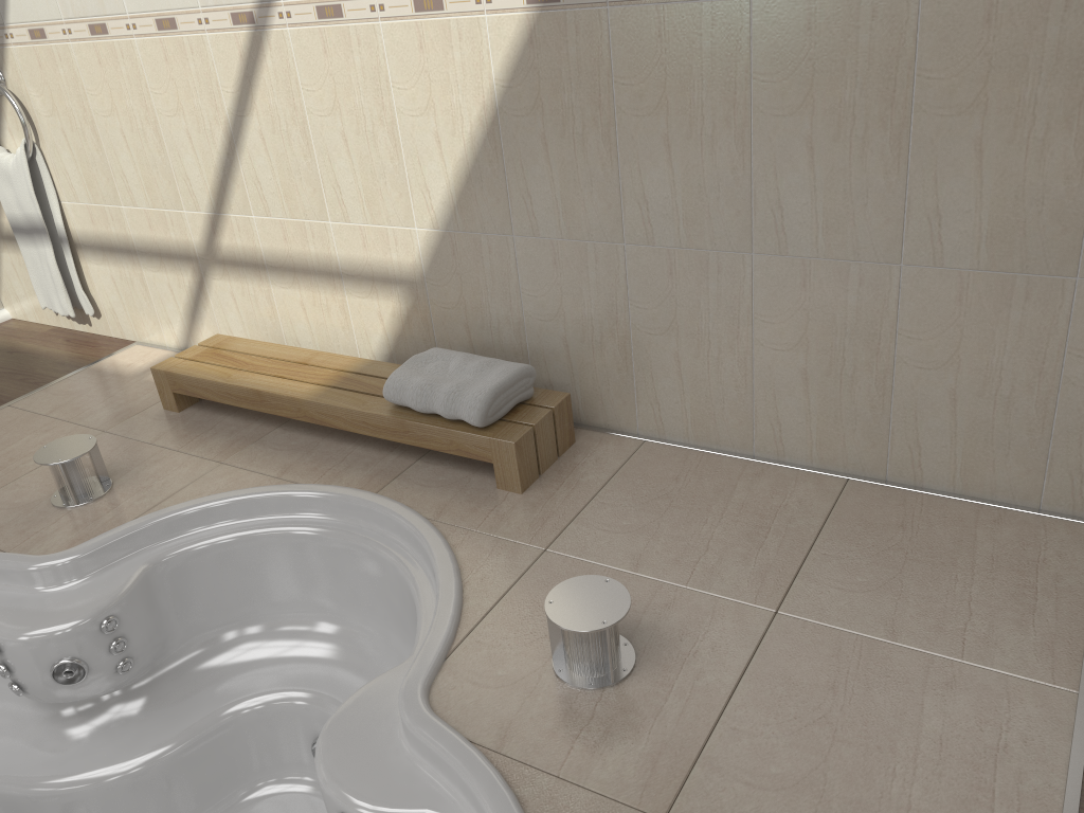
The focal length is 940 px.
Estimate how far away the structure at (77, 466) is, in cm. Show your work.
Endpoints: (61, 437), (85, 503)
Physical size ≈ 17.9 cm
Size in the image = √((85 - 61)² + (503 - 437)²) = 70 px
Distance = focal length × physical size / size in the image = 940 × 17.9 / 70 = 240.4 cm
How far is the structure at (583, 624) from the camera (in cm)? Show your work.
Endpoints: (589, 574), (589, 689)
Physical size ≈ 20.1 cm
Size in the image = 689 - 574 = 115 px
Distance = focal length × physical size / size in the image = 940 × 20.1 / 115 = 164.3 cm
